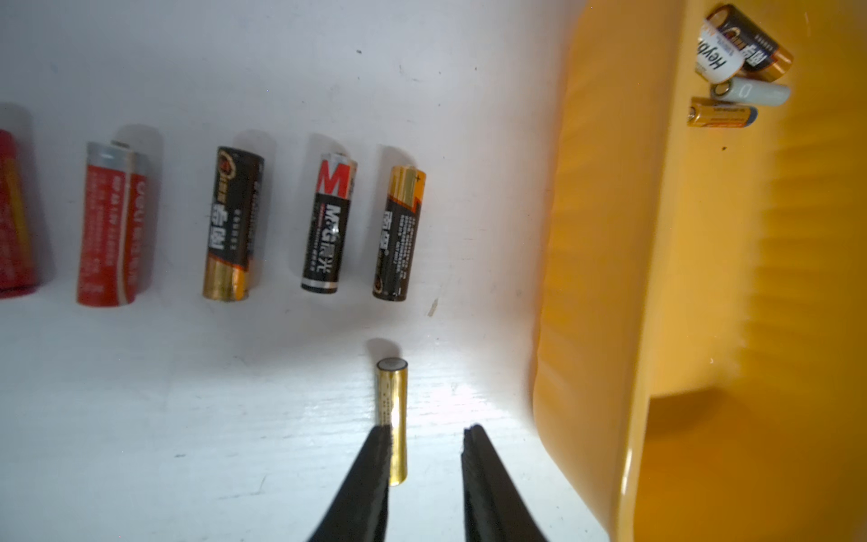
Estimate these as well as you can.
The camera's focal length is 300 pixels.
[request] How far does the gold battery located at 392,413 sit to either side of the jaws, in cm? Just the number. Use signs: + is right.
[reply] -1.5
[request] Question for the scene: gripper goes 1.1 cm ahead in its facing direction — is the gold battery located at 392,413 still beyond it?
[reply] yep
